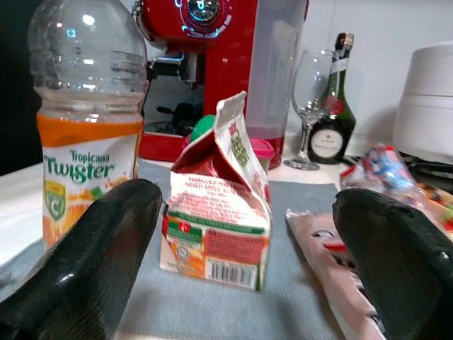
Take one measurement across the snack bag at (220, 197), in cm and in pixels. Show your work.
True size ≈ 11.4 cm
Edge pixels: (208, 279), (237, 94)
Size in the image = sqrt((237 - 208)^2 + (279 - 94)^2) = 187 px
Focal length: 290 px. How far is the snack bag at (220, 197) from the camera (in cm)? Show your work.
Depth = focal length * true size / size in the image = 290 * 11.4 / 187 = 17.7 cm
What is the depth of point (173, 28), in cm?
40.9
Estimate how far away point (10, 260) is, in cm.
17.7
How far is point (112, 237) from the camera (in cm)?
6.4
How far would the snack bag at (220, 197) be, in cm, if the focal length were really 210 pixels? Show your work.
Depth = focal length * true size / size in the image = 210 * 11.4 / 187 = 12.8 cm
